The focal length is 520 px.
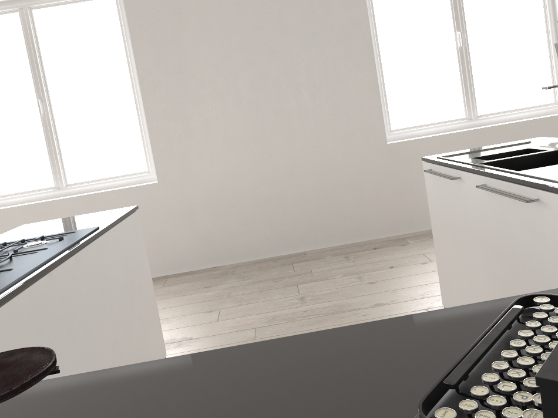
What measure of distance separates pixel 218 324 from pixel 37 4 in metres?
3.24

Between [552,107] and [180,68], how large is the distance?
11.2 ft

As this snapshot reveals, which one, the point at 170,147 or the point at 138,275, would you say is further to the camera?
the point at 170,147

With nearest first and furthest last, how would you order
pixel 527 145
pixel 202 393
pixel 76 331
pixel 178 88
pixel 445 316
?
pixel 202 393, pixel 445 316, pixel 76 331, pixel 527 145, pixel 178 88

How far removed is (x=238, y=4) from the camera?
4.32 metres

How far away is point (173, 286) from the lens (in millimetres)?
4281

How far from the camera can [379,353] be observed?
67 centimetres

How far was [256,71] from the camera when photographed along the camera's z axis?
14.5 feet

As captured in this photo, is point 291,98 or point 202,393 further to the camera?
point 291,98

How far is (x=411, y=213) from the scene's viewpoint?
4675mm

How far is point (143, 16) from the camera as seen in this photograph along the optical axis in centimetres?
431

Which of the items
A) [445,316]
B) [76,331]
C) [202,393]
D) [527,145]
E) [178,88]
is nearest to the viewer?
[202,393]

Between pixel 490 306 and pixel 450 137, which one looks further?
pixel 450 137

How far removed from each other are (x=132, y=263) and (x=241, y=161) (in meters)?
2.29

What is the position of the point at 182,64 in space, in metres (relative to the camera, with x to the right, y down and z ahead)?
(-0.83, -1.24, 4.39)

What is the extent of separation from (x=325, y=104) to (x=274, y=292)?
174cm

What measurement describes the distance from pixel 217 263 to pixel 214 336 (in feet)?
5.23

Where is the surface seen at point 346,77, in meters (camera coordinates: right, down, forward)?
(0.59, -1.15, 4.45)

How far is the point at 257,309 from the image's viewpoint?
3.45 metres

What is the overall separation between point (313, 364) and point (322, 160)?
3965 mm

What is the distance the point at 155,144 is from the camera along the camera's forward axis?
4.50 meters

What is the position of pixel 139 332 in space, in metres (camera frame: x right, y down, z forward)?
(-0.61, 0.54, 2.33)

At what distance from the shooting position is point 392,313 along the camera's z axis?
301cm
